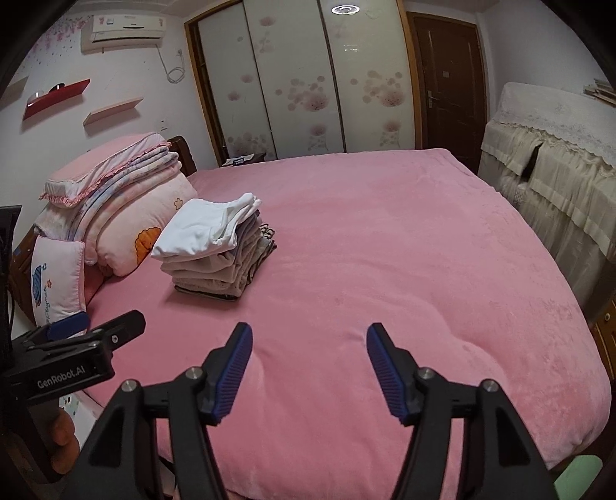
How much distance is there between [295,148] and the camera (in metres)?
2.120

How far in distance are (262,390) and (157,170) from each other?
1003 mm

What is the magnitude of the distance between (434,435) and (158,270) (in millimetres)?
882

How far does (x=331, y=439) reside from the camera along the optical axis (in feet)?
0.925

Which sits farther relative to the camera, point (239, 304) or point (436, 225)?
point (436, 225)

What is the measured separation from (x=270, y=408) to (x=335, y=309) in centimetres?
23.5

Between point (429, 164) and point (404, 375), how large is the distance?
1.307m

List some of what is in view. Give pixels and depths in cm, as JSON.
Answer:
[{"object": "dark door", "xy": [447, 85], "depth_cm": 171.3}, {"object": "bed", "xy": [385, 250], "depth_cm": 59.4}]

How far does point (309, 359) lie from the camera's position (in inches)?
15.68

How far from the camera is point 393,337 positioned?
0.398m

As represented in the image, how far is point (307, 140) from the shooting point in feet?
6.690

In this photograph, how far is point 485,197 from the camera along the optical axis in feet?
2.314

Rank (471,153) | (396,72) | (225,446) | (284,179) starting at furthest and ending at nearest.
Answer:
(471,153)
(396,72)
(284,179)
(225,446)

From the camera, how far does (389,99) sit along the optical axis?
63.32 inches

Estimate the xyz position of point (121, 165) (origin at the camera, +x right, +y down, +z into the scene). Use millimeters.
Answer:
(-744, -399, 649)

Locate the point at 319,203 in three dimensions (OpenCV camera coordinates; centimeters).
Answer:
(3.6, -23.8, 87.8)

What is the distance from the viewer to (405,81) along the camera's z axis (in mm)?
1453

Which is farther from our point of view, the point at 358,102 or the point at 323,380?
the point at 358,102
